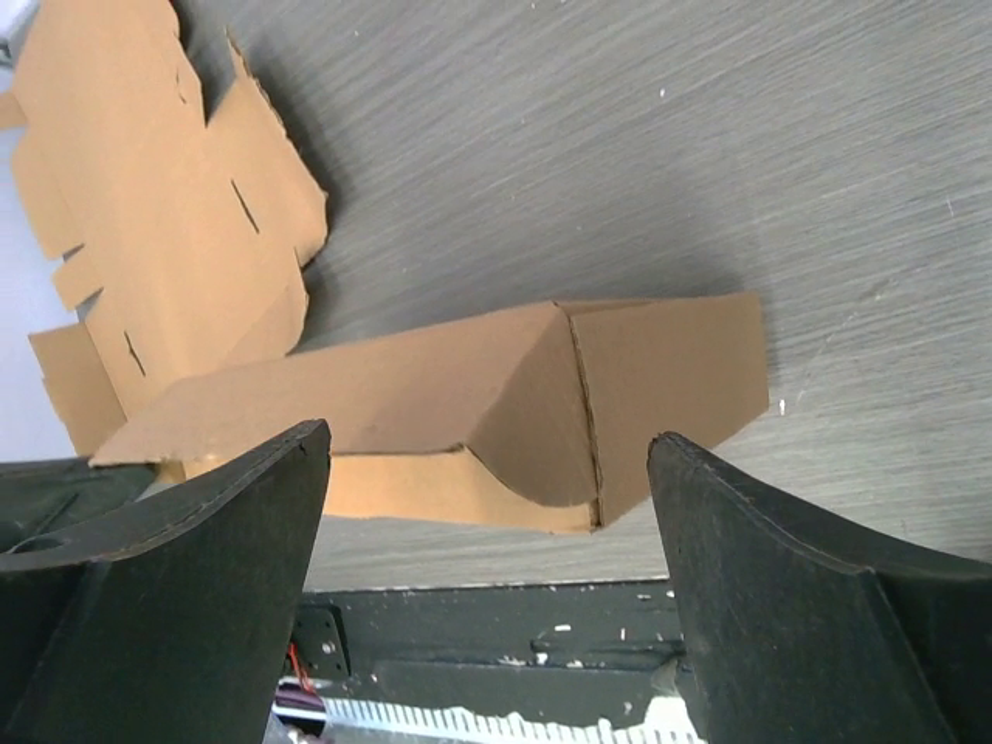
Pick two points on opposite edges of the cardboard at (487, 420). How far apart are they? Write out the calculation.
Physical span ≈ 33.8 cm
Edges: (112, 438), (766, 407)
Apparent span = √((766 − 112)² + (438 − 407)²) = 655 px
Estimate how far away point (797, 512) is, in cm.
9.4
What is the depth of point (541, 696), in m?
0.447
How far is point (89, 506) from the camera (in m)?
0.300
